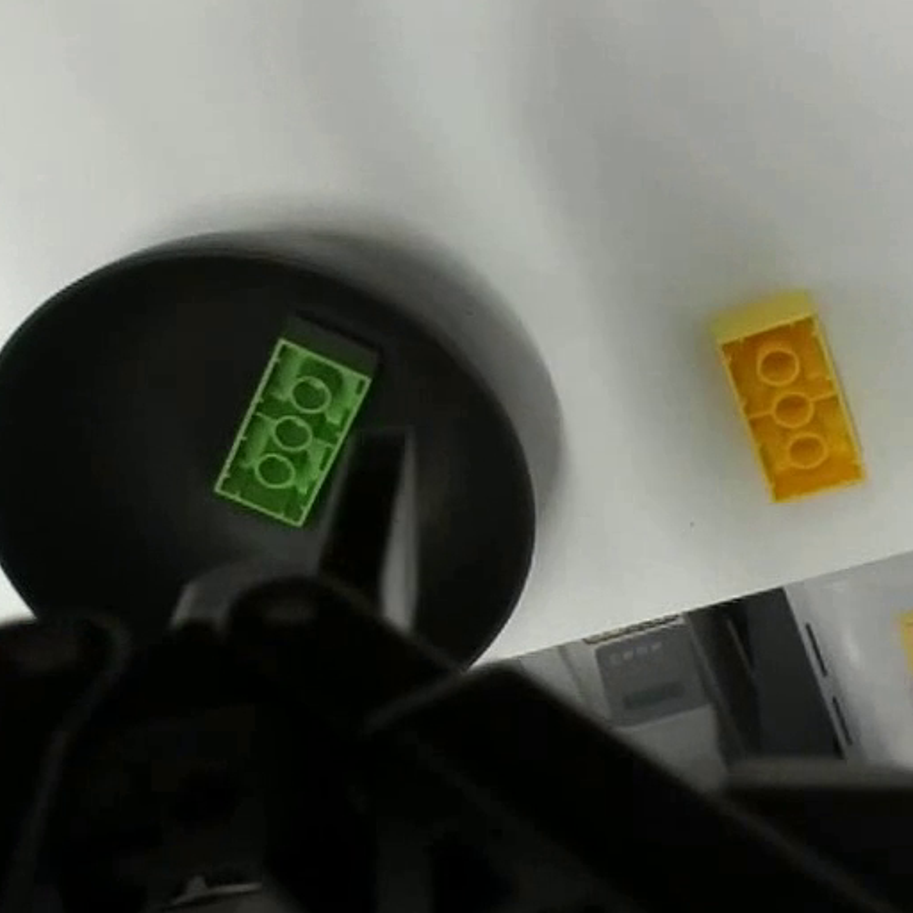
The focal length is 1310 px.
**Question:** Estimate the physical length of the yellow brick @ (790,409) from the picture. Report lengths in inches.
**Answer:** 2.6 inches.

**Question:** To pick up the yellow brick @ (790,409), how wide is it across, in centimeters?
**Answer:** 3.3 centimeters.

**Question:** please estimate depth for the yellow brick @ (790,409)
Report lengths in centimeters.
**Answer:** 42.4 centimeters.

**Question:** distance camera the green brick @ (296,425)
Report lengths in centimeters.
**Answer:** 43.5 centimeters.

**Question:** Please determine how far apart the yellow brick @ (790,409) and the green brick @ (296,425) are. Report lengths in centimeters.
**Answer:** 16.2 centimeters.

